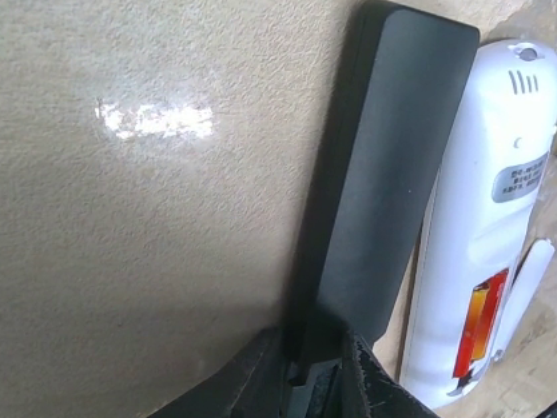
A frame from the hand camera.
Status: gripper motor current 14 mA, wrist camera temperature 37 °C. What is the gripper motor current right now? The gripper motor current is 14 mA.
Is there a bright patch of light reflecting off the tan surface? Yes, there is
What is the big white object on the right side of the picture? A remote control
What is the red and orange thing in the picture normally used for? Supplying battery power
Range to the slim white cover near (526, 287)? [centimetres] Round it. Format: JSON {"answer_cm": 24}
